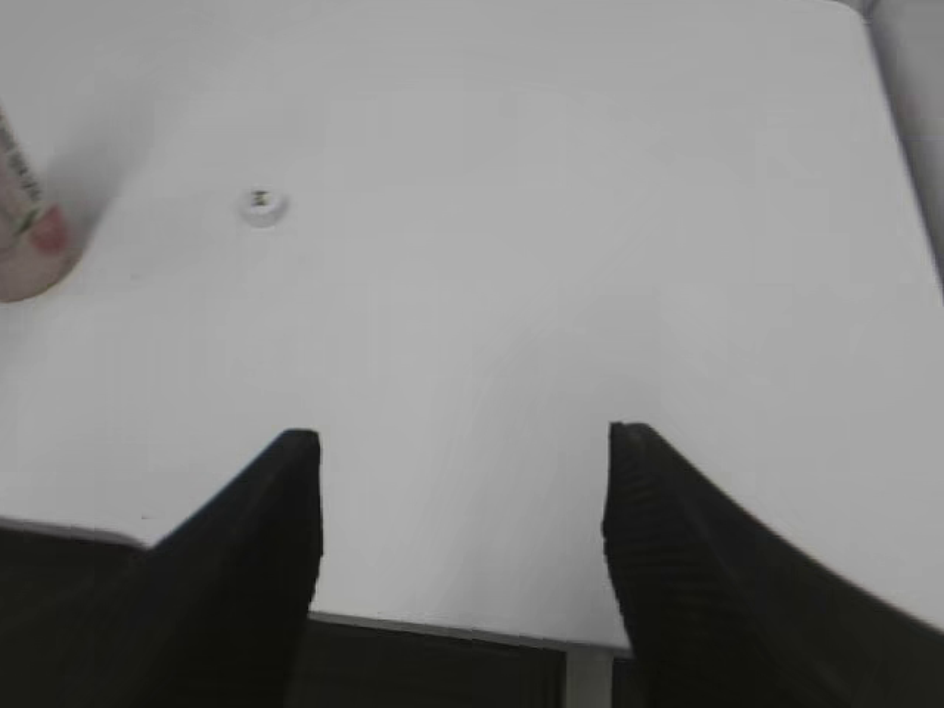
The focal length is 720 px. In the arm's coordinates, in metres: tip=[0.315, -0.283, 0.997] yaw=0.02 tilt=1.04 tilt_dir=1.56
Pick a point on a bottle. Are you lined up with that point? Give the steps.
Bottle: pixel (28, 236)
Where the gripper would land, going straight down: (428, 705)
Gap right in the picture ≈ -0.227 m
Gap up in the picture ≈ 0.231 m
Picture right, in the arm's axes = (cos(yaw), sin(yaw)) = (cos(0.02), sin(0.02)) = (1.000, 0.020)
Picture up, in the arm's axes = (-sin(yaw), cos(yaw)) = (-0.020, 1.000)
Move = gap right · picture right + gap up · picture up = -0.227 · (1.000, 0.020) + 0.231 · (-0.020, 1.000) = (-0.232, 0.226) m
Target = tip + move = (0.315, -0.283) + (-0.232, 0.226) = (0.083, -0.057) m
Distance to move = √((-0.232)² + 0.226²) = 0.324 m
Lined up (within 0.02 m)? 0.324 ≥ 0.02, so no
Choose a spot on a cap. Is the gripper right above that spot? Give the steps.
Cap: pixel (264, 205)
Where the gripper would land, going straight down: (428, 705)
Gap right in the picture ≈ -0.115 m
Gap up in the picture ≈ 0.298 m
Picture right, in the arm's axes = (cos(yaw), sin(yaw)) = (cos(0.02), sin(0.02)) = (1.000, 0.020)
Picture up, in the arm's axes = (-sin(yaw), cos(yaw)) = (-0.020, 1.000)
Move = gap right · picture right + gap up · picture up = -0.115 · (1.000, 0.020) + 0.298 · (-0.020, 1.000) = (-0.121, 0.296) m
Target = tip + move = (0.315, -0.283) + (-0.121, 0.296) = (0.194, 0.013) m
Distance to move = √((-0.121)² + 0.296²) = 0.320 m
Lined up (within 0.02 m)? 0.320 ≥ 0.02, so no
